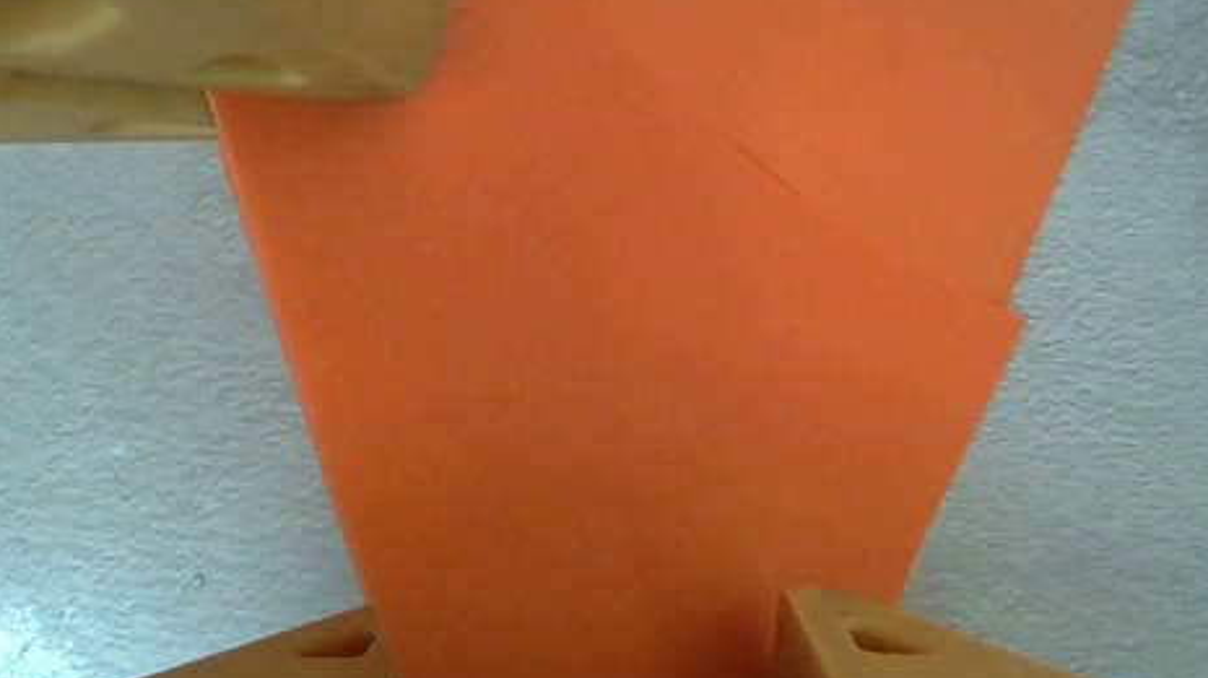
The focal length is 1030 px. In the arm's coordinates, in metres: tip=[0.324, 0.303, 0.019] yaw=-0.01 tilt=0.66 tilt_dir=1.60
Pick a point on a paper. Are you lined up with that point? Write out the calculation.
Paper: at (770, 45)
Spot straight below the gripper: (614, 640)
Offset right in the picture ≈ 0.014 m
Offset up in the picture ≈ 0.057 m
Picture right, in the arm's axes = (cos(yaw), sin(yaw)) = (cos(-0.01), sin(-0.01)) = (1.000, -0.010)
Picture up, in the arm's axes = (-sin(yaw), cos(yaw)) = (0.010, 1.000)
Move = offset right × picture right + offset up × picture up = 0.014 × (1.000, -0.010) + 0.057 × (0.010, 1.000) = (0.015, 0.057) m
Target = tip + move = (0.324, 0.303) + (0.015, 0.057) = (0.339, 0.360) m
Length of the move = √(0.015² + 0.057²) = 0.059 m
Lined up (within 0.02 m)? 0.059 ≥ 0.02, so no
